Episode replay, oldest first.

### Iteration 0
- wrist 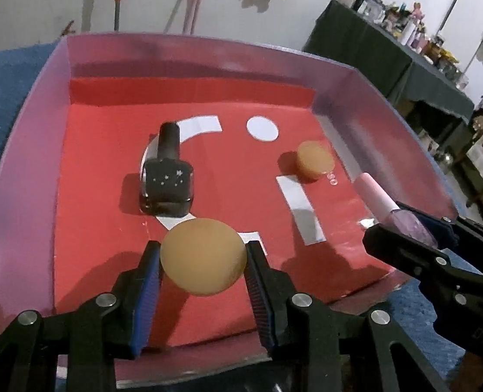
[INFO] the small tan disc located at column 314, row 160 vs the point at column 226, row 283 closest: point at column 226, row 283
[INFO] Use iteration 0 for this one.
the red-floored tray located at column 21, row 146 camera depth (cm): 10.0

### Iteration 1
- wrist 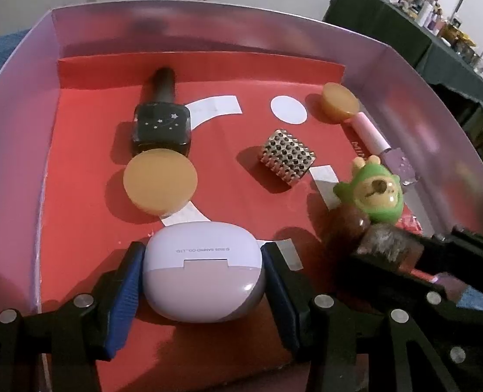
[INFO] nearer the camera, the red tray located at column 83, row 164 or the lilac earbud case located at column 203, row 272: lilac earbud case
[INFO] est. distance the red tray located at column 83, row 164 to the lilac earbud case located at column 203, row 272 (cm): 9.9

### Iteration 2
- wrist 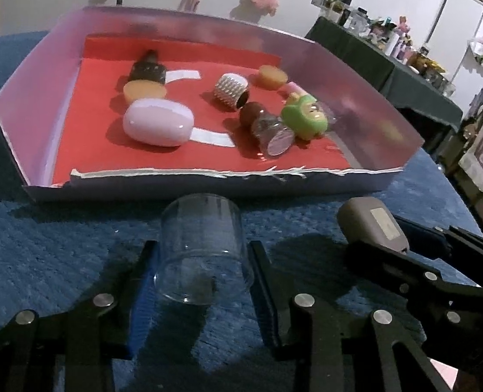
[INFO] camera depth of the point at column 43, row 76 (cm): 13.0
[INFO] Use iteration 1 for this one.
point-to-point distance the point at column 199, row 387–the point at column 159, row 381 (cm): 1.8
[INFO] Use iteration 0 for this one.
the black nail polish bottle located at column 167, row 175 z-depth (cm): 16.6
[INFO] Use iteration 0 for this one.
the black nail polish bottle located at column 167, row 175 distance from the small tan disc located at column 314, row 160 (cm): 12.9
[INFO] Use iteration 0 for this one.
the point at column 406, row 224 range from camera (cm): 13.8
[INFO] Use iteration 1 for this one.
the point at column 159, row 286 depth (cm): 9.4
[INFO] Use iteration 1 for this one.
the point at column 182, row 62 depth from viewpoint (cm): 17.8
